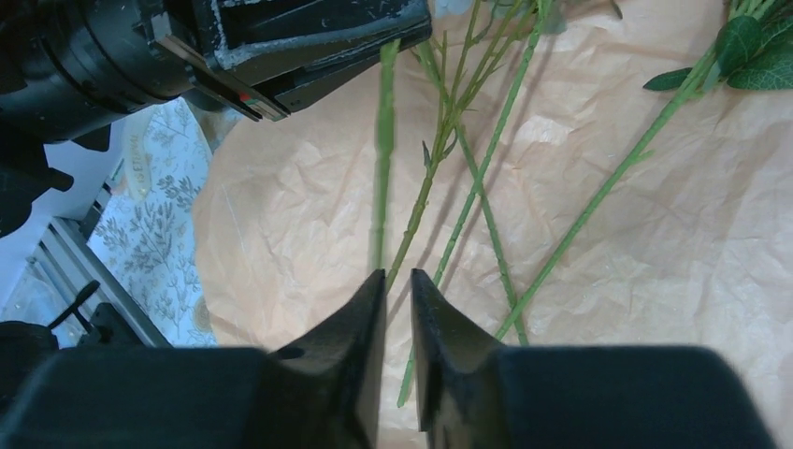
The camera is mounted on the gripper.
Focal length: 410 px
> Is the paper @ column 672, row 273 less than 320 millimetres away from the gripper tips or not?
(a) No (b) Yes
(b)
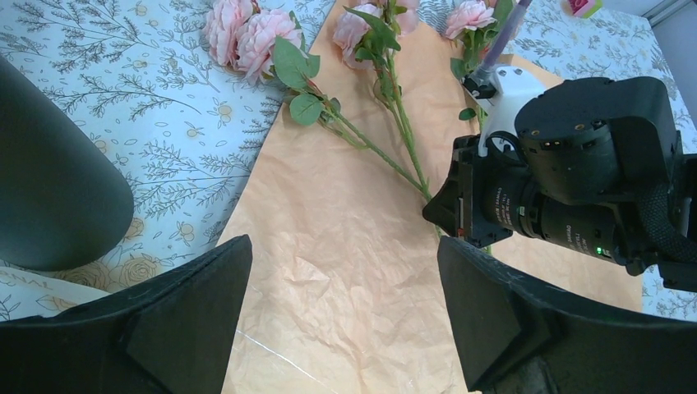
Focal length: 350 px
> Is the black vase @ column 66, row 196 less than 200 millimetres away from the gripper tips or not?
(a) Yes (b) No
(a)
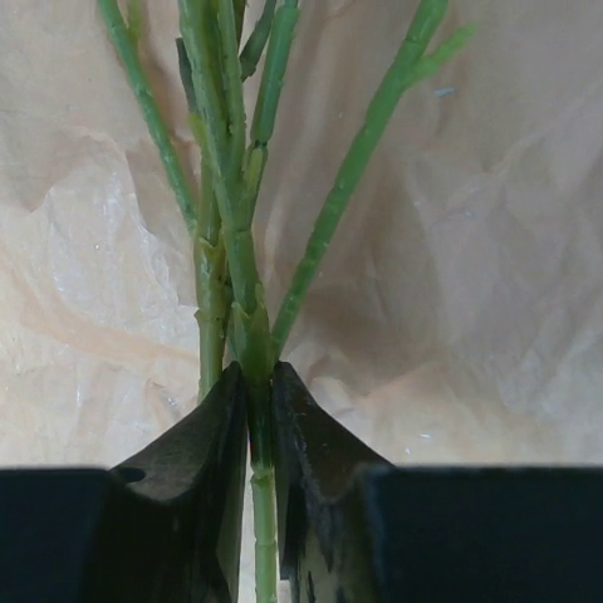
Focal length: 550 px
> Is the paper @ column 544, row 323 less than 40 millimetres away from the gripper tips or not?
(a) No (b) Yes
(a)
